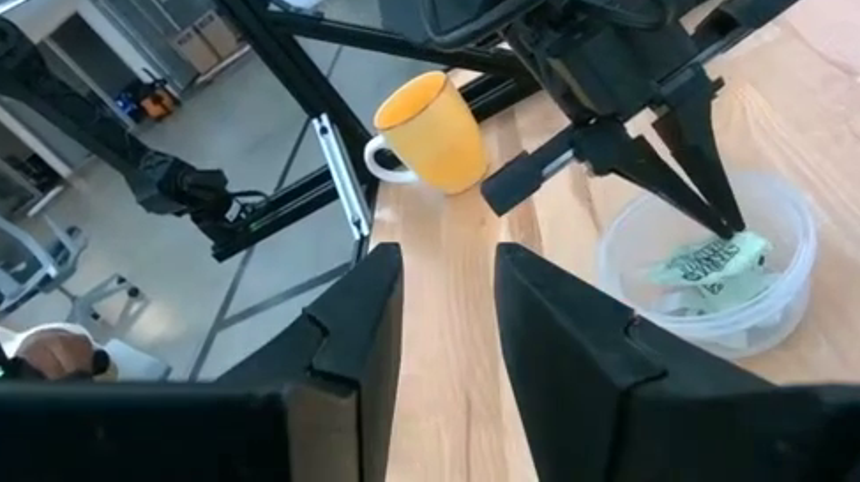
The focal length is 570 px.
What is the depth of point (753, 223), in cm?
31.5
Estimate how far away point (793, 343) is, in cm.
28.0
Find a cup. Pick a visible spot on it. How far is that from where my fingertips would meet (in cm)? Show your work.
Where the fingertips would meet: at (444, 265), depth ≈ 10.9 cm
Cup: at (428, 128), depth ≈ 52.4 cm
Forward = object depth - fingertip depth = 52.4 - 10.9 = 41.5 cm
Right of the fingertips ≈ 2.5 cm
Down from the fingertips ≈ -5.5 cm
Distance = √(forward² + right² + down²) = √(41.5² + 2.5² + (-5.5)²) = 41.9 cm
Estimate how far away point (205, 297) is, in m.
2.824
